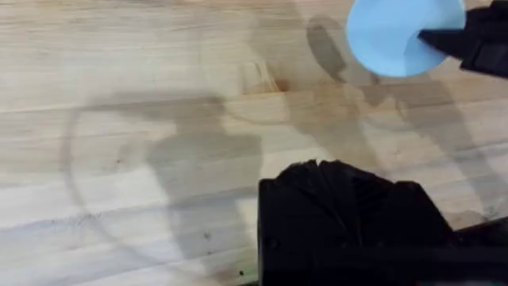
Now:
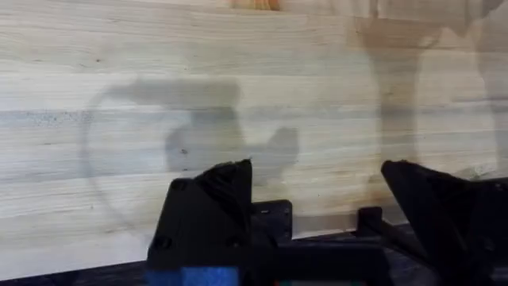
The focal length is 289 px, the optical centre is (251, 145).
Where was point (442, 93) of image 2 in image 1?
[445, 145]
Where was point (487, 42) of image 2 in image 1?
[480, 92]
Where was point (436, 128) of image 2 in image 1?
[443, 178]
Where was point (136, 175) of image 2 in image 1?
[161, 266]
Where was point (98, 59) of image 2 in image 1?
[118, 161]
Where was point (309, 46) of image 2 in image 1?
[317, 119]
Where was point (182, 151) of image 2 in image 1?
[205, 235]
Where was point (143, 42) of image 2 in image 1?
[160, 138]
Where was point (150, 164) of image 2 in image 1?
[174, 254]
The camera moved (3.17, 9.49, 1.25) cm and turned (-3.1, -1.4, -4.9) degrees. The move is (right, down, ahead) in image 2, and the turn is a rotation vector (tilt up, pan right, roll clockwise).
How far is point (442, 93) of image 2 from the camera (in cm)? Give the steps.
In image 1: (445, 145)
Lens distortion: small
Corrected for the turn = (445, 145) rotated by (3.1, 1.4, 4.9) degrees = (455, 146)
Parallax in y = 146 - 93 = 53 px
Pixels from centre = 146 - 145 = 1 px
Depth = (focal length * move down - pixels from centre * move ahead) / parallax = (289 * 9.49 - 1 * 1.25) / 53 = (2742.61 - 1.25) / 53 = 2741.36 / 53 = 51.7 cm
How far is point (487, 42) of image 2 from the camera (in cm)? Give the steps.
In image 1: (480, 92)
Lens distortion: small
Corrected for the turn = (480, 92) rotated by (3.1, 1.4, 4.9) degrees = (499, 95)
Parallax in y = 95 - 42 = 53 px
Pixels from centre = 95 - 145 = -50 px
Depth = (focal length * move down - pixels from centre * move ahead) / parallax = (289 * 9.49 - (-50) * 1.25) / 53 = (2742.61 - (-62.5)) / 53 = 2805.11 / 53 = 52.9 cm
